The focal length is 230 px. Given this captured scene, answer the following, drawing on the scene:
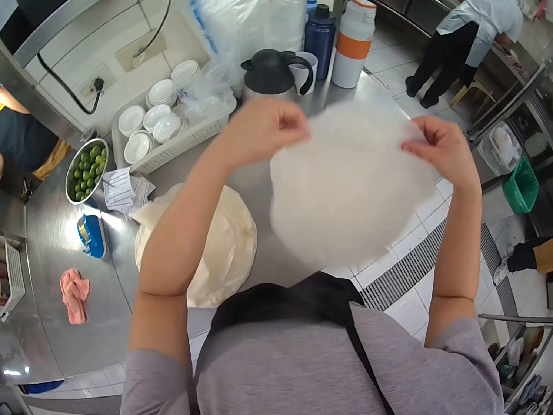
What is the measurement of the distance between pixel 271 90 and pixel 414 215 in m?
1.404

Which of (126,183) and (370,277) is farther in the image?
(370,277)

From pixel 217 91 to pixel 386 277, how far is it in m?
1.358

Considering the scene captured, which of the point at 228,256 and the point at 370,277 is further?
the point at 370,277

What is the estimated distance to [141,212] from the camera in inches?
16.70

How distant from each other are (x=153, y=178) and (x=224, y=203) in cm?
23.8

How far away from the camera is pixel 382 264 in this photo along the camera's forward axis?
1.288m

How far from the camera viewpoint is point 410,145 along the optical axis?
0.244m

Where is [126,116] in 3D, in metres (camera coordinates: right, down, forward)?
(-0.371, -0.220, 0.441)

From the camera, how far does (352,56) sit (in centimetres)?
45.9

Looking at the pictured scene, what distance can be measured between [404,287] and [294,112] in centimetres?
141.9

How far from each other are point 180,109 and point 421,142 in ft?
1.680

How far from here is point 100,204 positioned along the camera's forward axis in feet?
1.609

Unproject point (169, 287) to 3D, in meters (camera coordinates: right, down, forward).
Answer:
(-0.128, 0.095, 0.238)

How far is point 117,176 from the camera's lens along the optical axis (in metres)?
0.407

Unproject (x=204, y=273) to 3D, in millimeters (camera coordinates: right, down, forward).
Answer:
(-137, 125, 404)

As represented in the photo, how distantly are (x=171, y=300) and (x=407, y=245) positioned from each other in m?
1.464

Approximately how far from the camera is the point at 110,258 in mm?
464

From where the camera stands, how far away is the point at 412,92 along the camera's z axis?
1.699 metres

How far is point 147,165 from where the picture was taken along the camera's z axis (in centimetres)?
46.6
